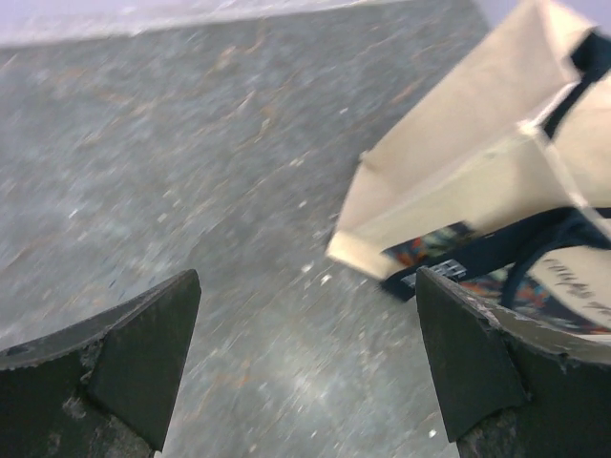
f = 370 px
**How far away from the viewer does the bag near <458, 182> sit, in metres?**
0.265 metres

**Left/right offset of the bag near <458, 182> with respect to the end effector, in metres?**
Right 0.108 metres

